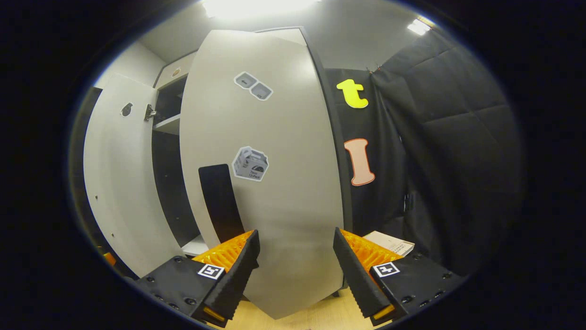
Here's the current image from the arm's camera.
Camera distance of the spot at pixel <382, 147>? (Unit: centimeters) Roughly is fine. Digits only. 87
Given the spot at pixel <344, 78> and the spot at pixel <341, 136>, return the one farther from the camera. spot at pixel <344, 78>
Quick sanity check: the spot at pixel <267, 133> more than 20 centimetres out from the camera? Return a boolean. True
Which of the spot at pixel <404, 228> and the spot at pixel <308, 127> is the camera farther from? spot at pixel <404, 228>
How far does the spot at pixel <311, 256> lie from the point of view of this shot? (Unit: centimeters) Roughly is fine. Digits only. 27
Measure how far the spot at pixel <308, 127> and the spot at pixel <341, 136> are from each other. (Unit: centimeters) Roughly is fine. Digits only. 7
